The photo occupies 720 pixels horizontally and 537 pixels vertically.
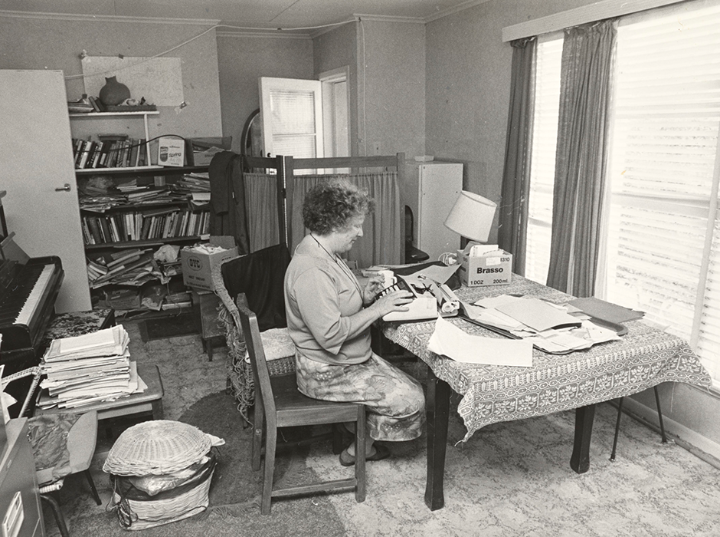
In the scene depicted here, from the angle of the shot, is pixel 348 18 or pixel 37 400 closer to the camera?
pixel 37 400

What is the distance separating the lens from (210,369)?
3.84m

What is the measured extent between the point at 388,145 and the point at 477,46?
115cm

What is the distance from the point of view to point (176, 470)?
7.48 ft

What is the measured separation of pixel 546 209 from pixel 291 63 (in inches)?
127

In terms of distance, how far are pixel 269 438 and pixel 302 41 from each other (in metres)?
4.55

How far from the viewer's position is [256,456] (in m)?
2.67

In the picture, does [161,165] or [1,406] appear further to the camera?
[161,165]

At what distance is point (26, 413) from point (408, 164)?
10.1 ft

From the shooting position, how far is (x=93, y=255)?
4.95 meters

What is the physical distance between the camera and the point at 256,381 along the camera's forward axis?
7.93ft

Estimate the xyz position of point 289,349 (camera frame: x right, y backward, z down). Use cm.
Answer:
(-33, -287, 38)

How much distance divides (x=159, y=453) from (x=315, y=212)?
1097 millimetres

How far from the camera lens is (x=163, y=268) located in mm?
4898

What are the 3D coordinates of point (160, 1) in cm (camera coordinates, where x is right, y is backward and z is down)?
(-137, -421, -183)

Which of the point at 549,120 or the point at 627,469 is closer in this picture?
the point at 627,469

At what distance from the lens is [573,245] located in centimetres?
340

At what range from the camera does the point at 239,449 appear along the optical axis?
2.87m

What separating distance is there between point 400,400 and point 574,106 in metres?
1.94

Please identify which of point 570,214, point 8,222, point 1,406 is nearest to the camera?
point 1,406

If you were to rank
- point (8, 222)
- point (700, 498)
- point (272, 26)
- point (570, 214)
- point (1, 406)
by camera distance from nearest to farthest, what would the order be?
1. point (1, 406)
2. point (700, 498)
3. point (570, 214)
4. point (8, 222)
5. point (272, 26)

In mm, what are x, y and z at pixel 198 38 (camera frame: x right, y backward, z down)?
(-1315, -4957, -1862)

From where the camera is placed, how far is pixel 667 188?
2.93 metres
